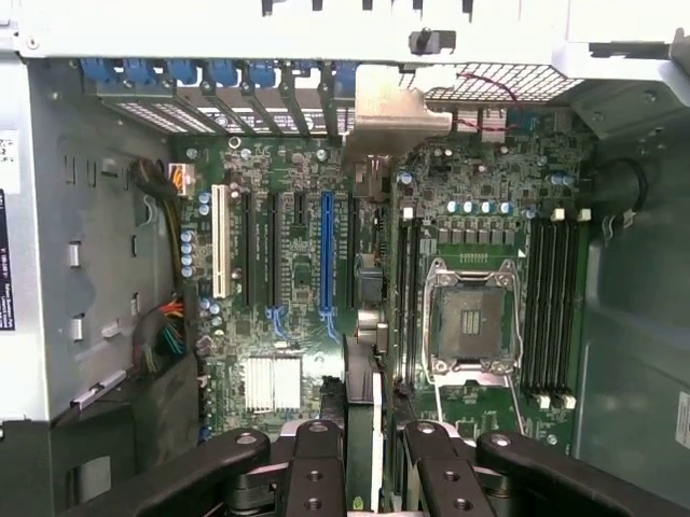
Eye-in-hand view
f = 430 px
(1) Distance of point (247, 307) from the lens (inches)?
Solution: Around 13.3 inches.
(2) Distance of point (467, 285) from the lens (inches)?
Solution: Around 13.2 inches.
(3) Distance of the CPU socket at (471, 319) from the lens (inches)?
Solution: Around 13.3 inches.
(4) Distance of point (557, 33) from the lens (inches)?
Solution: Around 7.1 inches.
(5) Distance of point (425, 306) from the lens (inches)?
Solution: Around 13.3 inches.
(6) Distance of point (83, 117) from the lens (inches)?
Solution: Around 8.6 inches.
